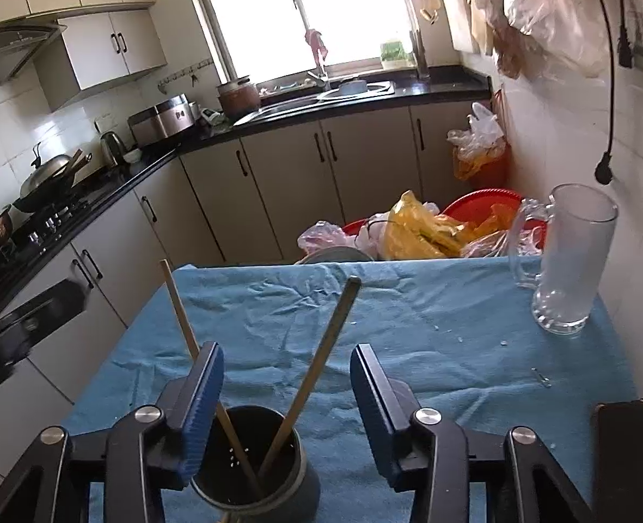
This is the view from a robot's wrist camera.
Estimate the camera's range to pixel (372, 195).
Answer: about 143 cm
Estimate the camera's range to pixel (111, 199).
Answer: about 108 cm
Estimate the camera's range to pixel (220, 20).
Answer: about 158 cm
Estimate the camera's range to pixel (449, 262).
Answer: about 45 cm
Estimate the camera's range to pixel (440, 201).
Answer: about 137 cm
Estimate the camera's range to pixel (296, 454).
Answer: about 19 cm
